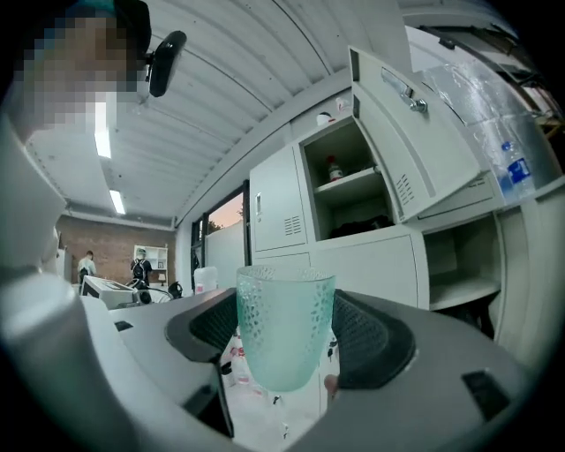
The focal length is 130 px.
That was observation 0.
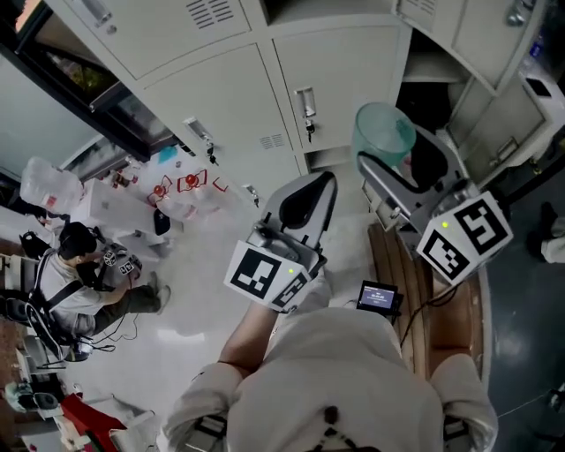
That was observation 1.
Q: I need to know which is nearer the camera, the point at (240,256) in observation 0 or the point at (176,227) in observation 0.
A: The point at (240,256) in observation 0
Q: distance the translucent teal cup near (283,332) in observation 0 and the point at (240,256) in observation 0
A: 1.94 m
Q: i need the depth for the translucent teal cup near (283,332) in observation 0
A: 0.07 m
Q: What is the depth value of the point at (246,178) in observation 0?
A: 1.94 m
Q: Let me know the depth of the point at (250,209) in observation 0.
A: 0.64 m
